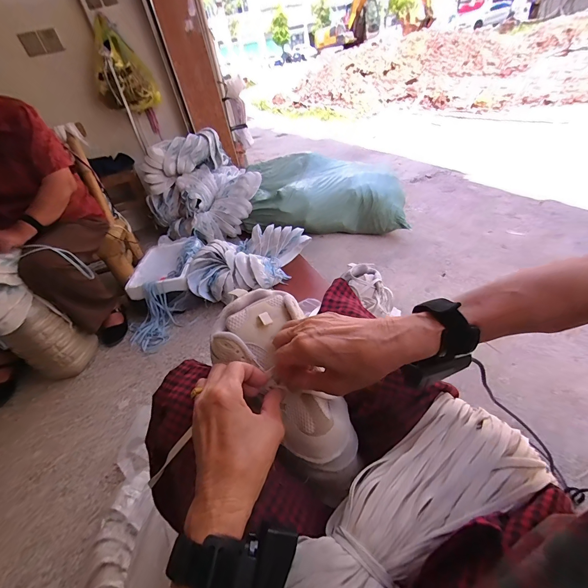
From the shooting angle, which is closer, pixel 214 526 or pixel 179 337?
pixel 214 526

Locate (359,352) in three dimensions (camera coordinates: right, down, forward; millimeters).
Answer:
(58, 52, 271)

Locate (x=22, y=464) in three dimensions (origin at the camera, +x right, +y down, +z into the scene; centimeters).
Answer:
(-77.9, 48.7, 87.4)

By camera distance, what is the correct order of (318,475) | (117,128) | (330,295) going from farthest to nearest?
1. (117,128)
2. (330,295)
3. (318,475)

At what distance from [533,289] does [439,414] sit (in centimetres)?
15.8

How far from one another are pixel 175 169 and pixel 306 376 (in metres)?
1.62

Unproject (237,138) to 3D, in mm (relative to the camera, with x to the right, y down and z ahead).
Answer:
(-358, -987, 1936)

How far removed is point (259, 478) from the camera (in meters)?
0.25

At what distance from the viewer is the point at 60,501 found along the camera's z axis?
30.63 inches

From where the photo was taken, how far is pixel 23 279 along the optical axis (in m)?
0.95

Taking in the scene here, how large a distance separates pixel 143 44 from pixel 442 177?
1981 mm

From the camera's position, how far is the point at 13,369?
1103 millimetres

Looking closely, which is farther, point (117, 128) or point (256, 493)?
point (117, 128)

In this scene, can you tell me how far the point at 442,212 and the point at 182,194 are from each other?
1.44 meters

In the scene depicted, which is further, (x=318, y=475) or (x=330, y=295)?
(x=330, y=295)

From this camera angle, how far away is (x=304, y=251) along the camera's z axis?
5.033ft

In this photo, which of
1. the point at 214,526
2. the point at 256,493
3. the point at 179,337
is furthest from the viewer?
the point at 179,337

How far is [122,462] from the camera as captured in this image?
798mm

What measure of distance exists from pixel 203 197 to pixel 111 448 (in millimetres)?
1153

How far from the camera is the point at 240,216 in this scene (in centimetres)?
151.4

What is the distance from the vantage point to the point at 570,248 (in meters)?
1.40

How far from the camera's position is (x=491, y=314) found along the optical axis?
0.28m

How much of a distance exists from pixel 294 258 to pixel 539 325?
1.20m
